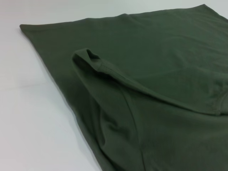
(1) Tell me how far into the scene the folded sleeve ridge at pixel (89, 60) sits, measured from the camera. (in cm)
Solution: The distance between the lens and the folded sleeve ridge at pixel (89, 60) is 33.0 centimeters.
(2) When you look at this photo, can you tell me which of the two, point (137, 20) or the shirt at pixel (160, 71), is positioned farther away from the camera that took it?
Solution: Comparing point (137, 20) with the shirt at pixel (160, 71), the object at greater depth is point (137, 20).
(3) Given 10 centimeters, is point (61, 121) nearer the camera than that?
Solution: no
(4) Range to point (156, 40) in cm?
Solution: Point (156, 40) sits 44.0 centimeters from the camera.
(5) i need the depth for point (168, 80)
(in cm)
Solution: The picture puts point (168, 80) at a depth of 34.0 centimeters.
(6) Checking: how far is the folded sleeve ridge at pixel (89, 60) from the shirt at pixel (160, 71) in cm?
Solution: The actual distance between the folded sleeve ridge at pixel (89, 60) and the shirt at pixel (160, 71) is close to 11.8 centimeters.
